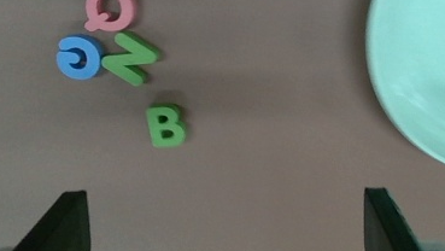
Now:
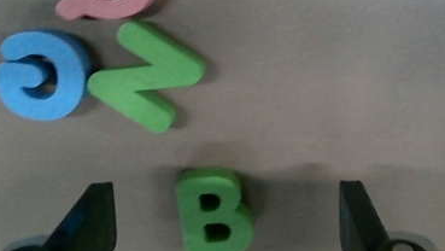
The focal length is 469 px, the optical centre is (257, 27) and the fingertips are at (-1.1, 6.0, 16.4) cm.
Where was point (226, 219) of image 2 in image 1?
[171, 127]
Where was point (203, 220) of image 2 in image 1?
[160, 127]
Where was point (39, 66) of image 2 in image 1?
[77, 53]
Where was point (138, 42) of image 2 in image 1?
[124, 42]
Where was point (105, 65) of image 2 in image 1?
[109, 52]
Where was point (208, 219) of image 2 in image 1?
[162, 127]
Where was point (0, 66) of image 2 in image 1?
[58, 53]
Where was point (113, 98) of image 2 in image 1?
[114, 69]
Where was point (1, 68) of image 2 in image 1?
[59, 54]
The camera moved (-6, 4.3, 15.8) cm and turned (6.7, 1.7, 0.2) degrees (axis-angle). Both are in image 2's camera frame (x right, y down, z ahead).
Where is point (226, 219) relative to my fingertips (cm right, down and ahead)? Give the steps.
Same point in image 1: (171, 127)
Lens distortion: small
Without the rotation = (171, 127) rotated by (-6.7, -1.7, -0.2) degrees = (154, 187)
Parallax in x = 154 − 226 = -72 px
Pixels from centre = 154 − 257 = -103 px
Depth = (focal length × move right − pixels from centre × move ahead) ÷ parallax = (469 × (-6) − (-103) × 15.8) ÷ (-72) = (-2814 − (-1627.4)) ÷ (-72) = -1186.6 ÷ (-72) = 16.5 cm
Right of the camera = (x − centre x) × depth ÷ focal length = (226 − 257) × 16.5 ÷ 469 = -1.1 cm
Down from the camera = (y − centre y) × depth ÷ focal length = (219 − 27) × 16.5 ÷ 469 = 6.8 cm
From the fingertips = (right, down, depth) − fingertips = (-1.1, 6.8, 16.5) − (-1.1, 6.0, 16.4) = (0.0, 0.8, 0.1) cm
Would the fingertips close on that exact spot? yes
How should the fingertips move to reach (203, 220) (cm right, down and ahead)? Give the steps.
Same point in image 1: (160, 127)
Lens distortion: small
Without the rotation = (160, 127) rotated by (-6.7, -1.7, -0.2) degrees = (142, 187)
Parallax in x = 142 − 203 = -61 px
Pixels from centre = 142 − 257 = -115 px
Depth = (focal length × move right − pixels from centre × move ahead) ÷ parallax = (469 × (-6) − (-115) × 15.8) ÷ (-61) = (-2814 − (-1817)) ÷ (-61) = -997 ÷ (-61) = 16.3 cm
Right of the camera = (x − centre x) × depth ÷ focal length = (203 − 257) × 16.3 ÷ 469 = -1.9 cm
Down from the camera = (y − centre y) × depth ÷ focal length = (220 − 27) × 16.3 ÷ 469 = 6.7 cm
From the fingertips = (right, down, depth) − fingertips = (-1.9, 6.7, 16.3) − (-1.1, 6.0, 16.4) = (-0.8, 0.7, -0.1) cm
Would the fingertips close on that exact spot? yes
